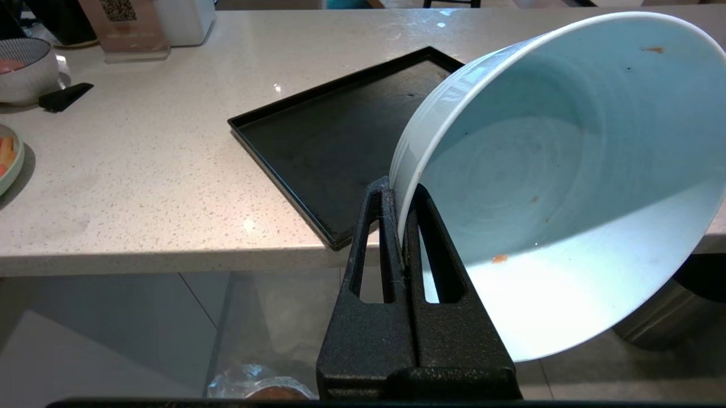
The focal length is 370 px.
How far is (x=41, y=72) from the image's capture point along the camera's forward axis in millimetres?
463

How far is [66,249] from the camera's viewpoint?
33.3 centimetres

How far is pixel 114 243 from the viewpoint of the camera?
1.117 feet

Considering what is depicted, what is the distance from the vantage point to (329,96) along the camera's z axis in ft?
1.65

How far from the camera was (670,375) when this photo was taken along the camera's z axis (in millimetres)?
1047

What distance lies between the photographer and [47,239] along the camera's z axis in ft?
1.11

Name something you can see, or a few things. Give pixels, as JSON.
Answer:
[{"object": "trash bin", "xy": [261, 387]}, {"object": "dish", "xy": [566, 169]}]

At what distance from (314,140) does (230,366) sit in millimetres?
852

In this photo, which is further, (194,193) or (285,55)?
(285,55)

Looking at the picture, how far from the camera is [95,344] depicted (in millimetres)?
541

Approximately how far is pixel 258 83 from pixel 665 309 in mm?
1171

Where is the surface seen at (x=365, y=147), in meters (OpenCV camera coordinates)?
(0.002, -0.074, 0.437)

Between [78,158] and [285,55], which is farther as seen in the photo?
[285,55]

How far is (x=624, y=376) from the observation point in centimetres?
104.4

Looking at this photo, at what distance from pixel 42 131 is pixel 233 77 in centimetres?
24.1

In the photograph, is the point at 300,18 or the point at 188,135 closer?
the point at 188,135

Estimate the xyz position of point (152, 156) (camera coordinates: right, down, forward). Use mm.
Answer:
(-242, -62, 421)

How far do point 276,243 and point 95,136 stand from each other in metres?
0.28
